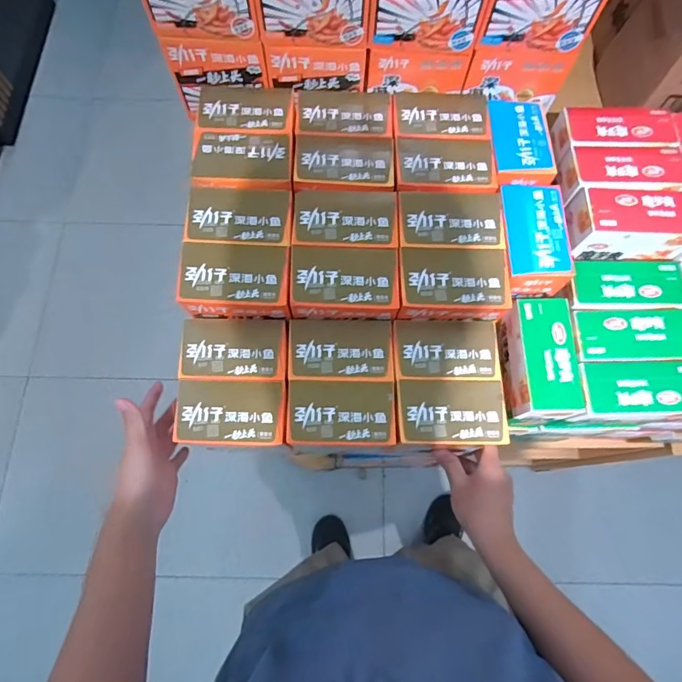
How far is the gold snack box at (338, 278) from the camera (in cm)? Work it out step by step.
Opposite edges: (290, 282), (398, 282)
Real size ≈ 12.2 cm
Size in pixels = 398 - 290 = 108 px
Focal length ≈ 460 px
Distance from the camera = focal length · real size / size in pixels = 460 · 12.2 / 108 = 52.0 cm
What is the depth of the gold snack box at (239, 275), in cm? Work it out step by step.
Opposite edges: (177, 279), (289, 283)
Real size ≈ 12.7 cm
Size in pixels = √((289 - 177)² + (283 - 279)²) = 112 px
Distance from the camera = focal length · real size / size in pixels = 460 · 12.7 / 112 = 52.2 cm
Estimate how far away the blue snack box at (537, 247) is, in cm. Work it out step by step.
Opposite edges: (530, 185), (542, 296)
Real size ≈ 13.3 cm
Size in pixels = √((542 - 530)² + (296 - 185)²) = 112 px
Distance from the camera = focal length · real size / size in pixels = 460 · 13.3 / 112 = 54.6 cm
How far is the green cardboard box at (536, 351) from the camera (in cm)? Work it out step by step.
Opposite edges: (532, 298), (548, 417)
Real size ≈ 14.5 cm
Size in pixels = √((548 - 532)² + (417 - 298)²) = 120 px
Distance from the camera = focal length · real size / size in pixels = 460 · 14.5 / 120 = 55.6 cm
